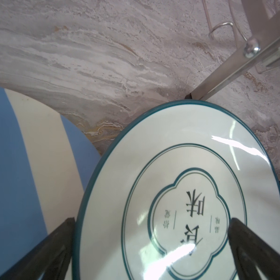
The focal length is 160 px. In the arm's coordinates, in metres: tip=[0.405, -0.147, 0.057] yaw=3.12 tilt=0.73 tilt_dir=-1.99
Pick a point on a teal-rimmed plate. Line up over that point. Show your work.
Teal-rimmed plate: pixel (171, 181)
Spot straight below the gripper: (137, 215)
Error right in the picture: about 0.032 m
Error up in the picture: about 0.023 m
Picture right, in the arm's axes = (cos(yaw), sin(yaw)) = (cos(3.12), sin(3.12)) = (-1.000, 0.022)
Picture up, in the arm's axes = (-sin(yaw), cos(yaw)) = (-0.022, -1.000)
Move = error right * picture right + error up * picture up = 0.032 * (-1.000, 0.022) + 0.023 * (-0.022, -1.000) = (-0.033, -0.022) m
Target = tip + move = (0.405, -0.147) + (-0.033, -0.022) = (0.372, -0.169) m
Length of the move = sqrt((-0.033)^2 + (-0.022)^2) = 0.040 m
Lined up before the move (within 0.02 m)? 0.040 >= 0.02, so no
